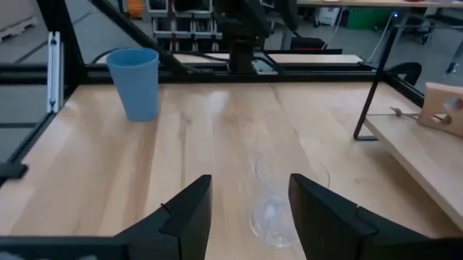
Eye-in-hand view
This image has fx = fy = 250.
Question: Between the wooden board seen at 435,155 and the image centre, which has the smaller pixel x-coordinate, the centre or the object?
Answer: the centre

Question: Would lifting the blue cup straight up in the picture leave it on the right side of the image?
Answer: no

